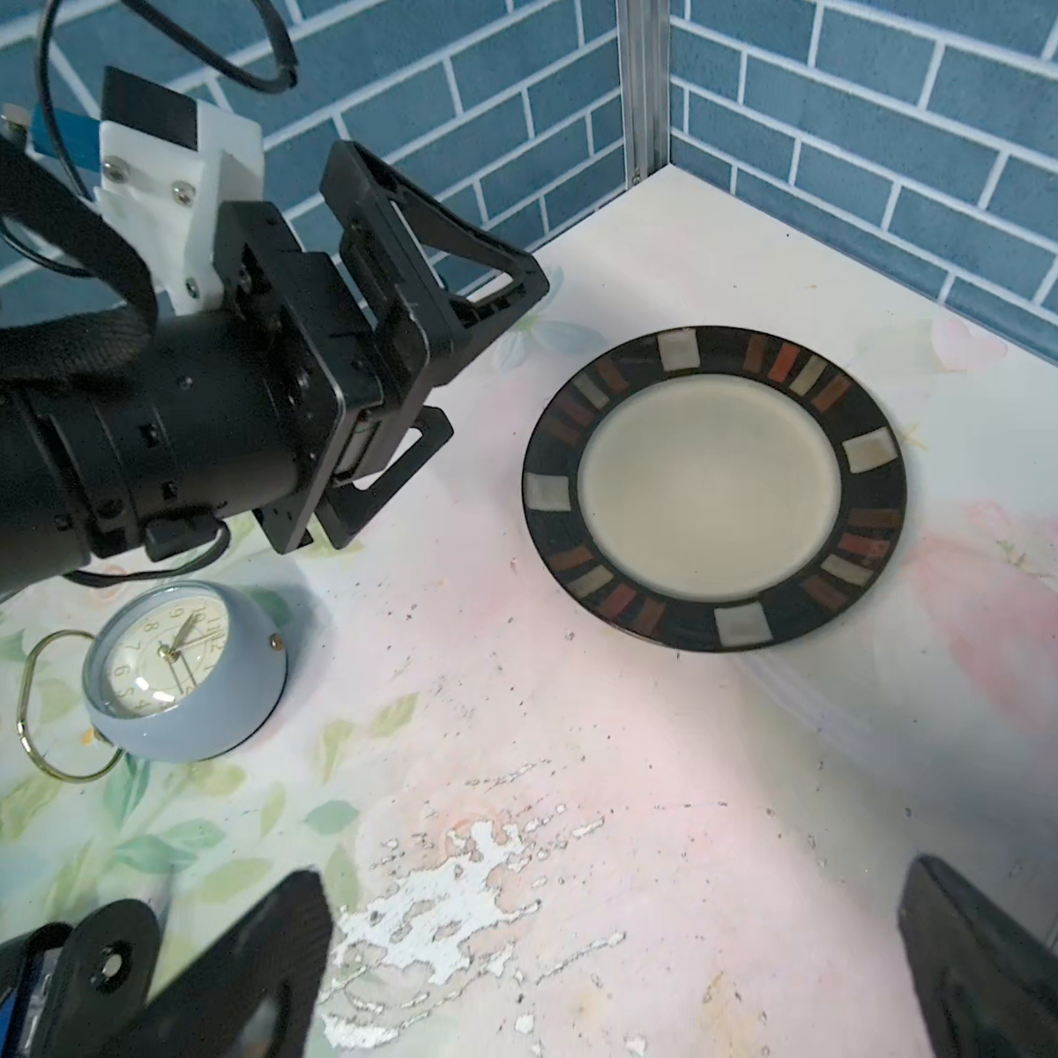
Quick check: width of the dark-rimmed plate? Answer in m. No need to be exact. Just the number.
0.22
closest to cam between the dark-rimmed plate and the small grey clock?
small grey clock
